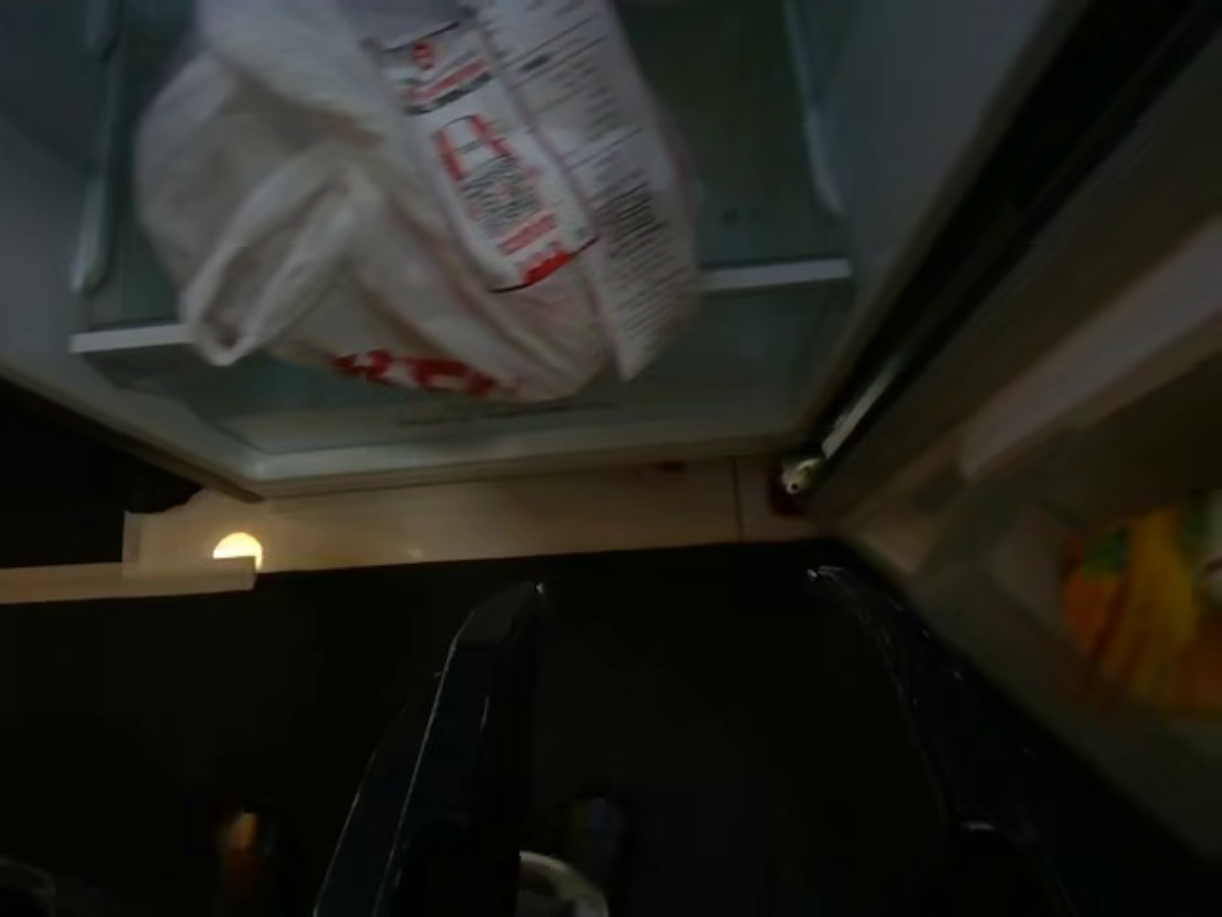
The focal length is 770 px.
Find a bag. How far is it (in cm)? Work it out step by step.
Location: (422, 191)
Edge pixels: (136, 201), (692, 201)
Size in the image = 692 - 136 = 556 px
Actual size: about 22.7 cm
Depth = focal length * actual size / size in the image = 770 * 22.7 / 556 = 31.4 cm
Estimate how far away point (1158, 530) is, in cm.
27.8
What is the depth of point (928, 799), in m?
0.070
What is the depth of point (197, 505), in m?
0.741
